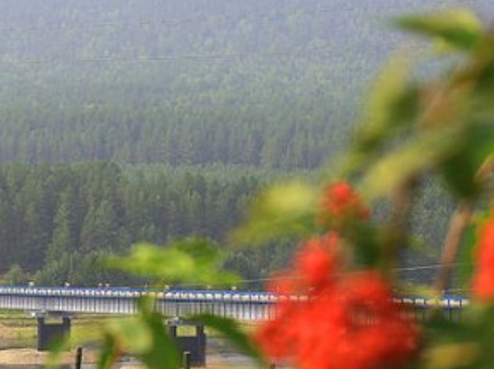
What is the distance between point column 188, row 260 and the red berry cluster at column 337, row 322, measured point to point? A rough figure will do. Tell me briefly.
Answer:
About 70 mm, straight-line.
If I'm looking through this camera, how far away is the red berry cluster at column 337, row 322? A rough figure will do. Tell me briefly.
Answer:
Depth: 916 mm.
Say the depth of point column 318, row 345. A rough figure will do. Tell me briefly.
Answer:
Close to 916 mm.
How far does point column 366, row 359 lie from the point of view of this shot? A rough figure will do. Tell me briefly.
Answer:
916 mm.
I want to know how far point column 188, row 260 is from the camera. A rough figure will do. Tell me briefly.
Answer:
930 mm or so.
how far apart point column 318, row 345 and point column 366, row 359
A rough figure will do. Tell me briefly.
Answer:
About 21 mm.
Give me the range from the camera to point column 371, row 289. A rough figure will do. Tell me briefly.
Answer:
Its depth is about 916 mm.
